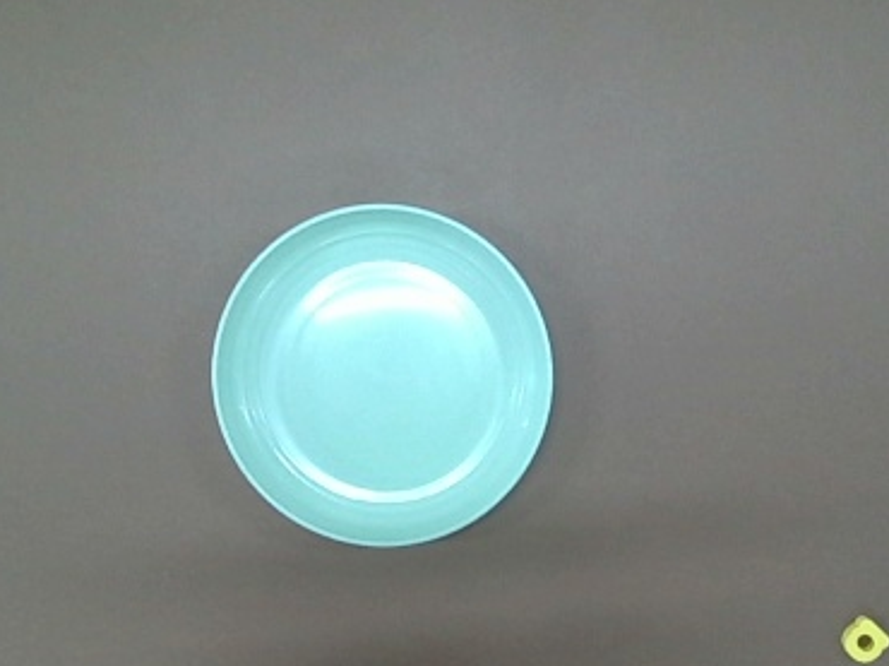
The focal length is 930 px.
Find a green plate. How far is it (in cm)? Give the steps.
Position in the image: (383, 347)
Endpoints: (212, 375), (551, 375)
Apparent size = 551 − 212 = 339 px
True size ≈ 19.6 cm
Depth = focal length × true size / apparent size = 930 × 19.6 / 339 = 53.8 cm
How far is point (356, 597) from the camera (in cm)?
58.1
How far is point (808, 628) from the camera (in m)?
0.583
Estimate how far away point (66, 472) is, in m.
0.570
